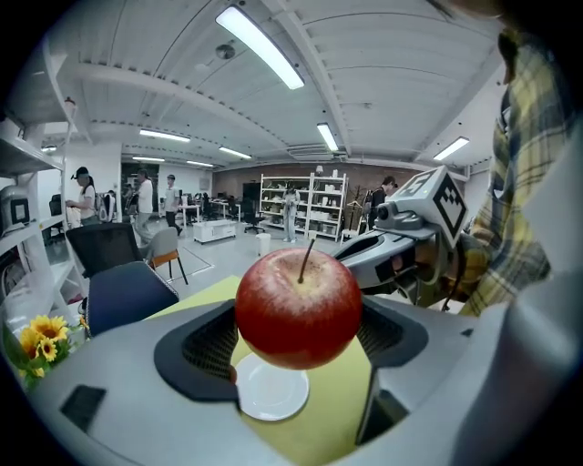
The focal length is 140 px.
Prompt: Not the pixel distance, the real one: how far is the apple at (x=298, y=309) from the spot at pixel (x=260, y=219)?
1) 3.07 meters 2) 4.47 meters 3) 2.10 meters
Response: 2)

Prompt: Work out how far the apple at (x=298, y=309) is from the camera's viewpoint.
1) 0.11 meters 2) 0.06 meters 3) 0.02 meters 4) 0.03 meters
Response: 2)

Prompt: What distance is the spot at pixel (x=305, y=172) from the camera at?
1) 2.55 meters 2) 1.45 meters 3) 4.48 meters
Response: 3)

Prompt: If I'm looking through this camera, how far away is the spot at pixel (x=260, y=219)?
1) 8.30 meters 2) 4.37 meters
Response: 2)

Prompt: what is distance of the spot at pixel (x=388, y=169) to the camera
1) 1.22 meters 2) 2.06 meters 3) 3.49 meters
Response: 3)

